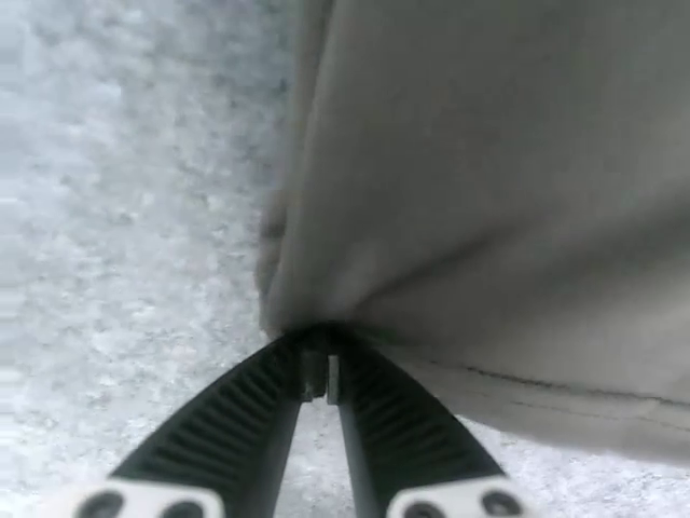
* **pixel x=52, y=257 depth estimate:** 0.117 m
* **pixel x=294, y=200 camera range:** 0.100 m
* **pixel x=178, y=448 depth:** 0.086 m
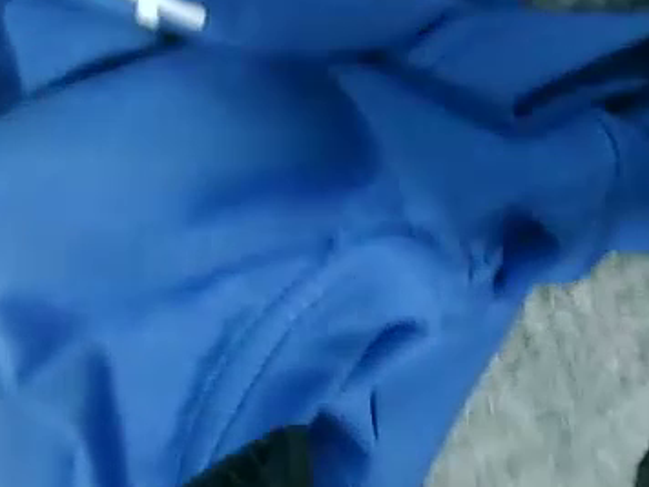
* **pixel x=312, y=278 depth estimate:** 0.176 m
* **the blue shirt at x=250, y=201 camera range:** 0.161 m
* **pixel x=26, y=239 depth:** 0.154 m
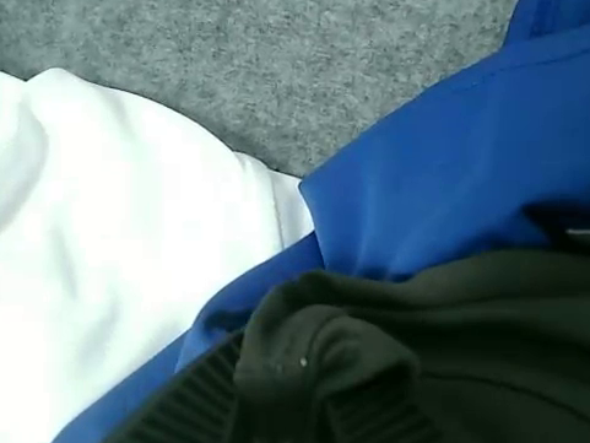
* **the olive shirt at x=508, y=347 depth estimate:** 0.124 m
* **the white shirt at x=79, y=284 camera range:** 0.162 m
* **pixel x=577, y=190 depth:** 0.123 m
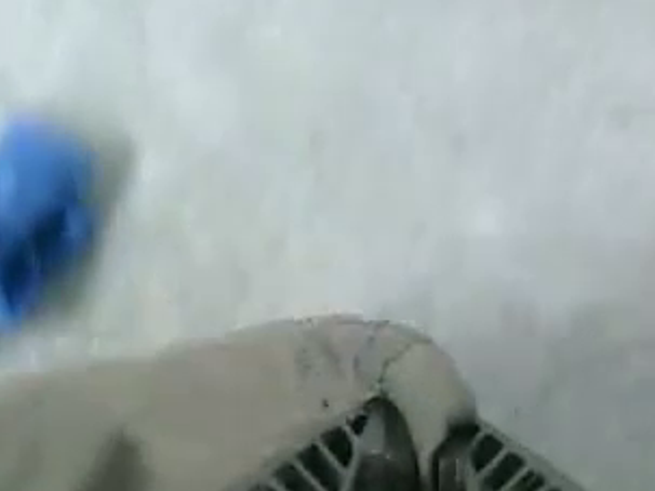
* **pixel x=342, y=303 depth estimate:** 0.339 m
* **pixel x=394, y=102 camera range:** 0.361 m
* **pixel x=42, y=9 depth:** 0.423 m
